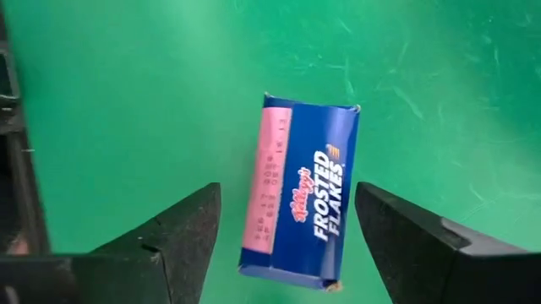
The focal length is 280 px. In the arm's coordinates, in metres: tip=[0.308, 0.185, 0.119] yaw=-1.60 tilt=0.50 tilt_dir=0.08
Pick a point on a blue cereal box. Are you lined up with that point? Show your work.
Blue cereal box: at (297, 190)
Spot straight below the gripper: (295, 197)
Gap right in the picture ≈ 0.001 m
Gap up in the picture ≈ 0.003 m
Picture right, in the arm's axes = (cos(yaw), sin(yaw)) = (cos(-1.60), sin(-1.60)) = (-0.029, -1.000)
Picture up, in the arm's axes = (-sin(yaw), cos(yaw)) = (1.000, -0.029)
Move = gap right * picture right + gap up * picture up = 0.001 * (-0.029, -1.000) + 0.003 * (1.000, -0.029) = (0.003, -0.001) m
New position = tip + move = (0.308, 0.185) + (0.003, -0.001) = (0.311, 0.184) m
Length of the move = sqrt(0.003^2 + (-0.001)^2) = 0.003 m
Lined up (within 0.02 m)? 0.003 < 0.02, so yes
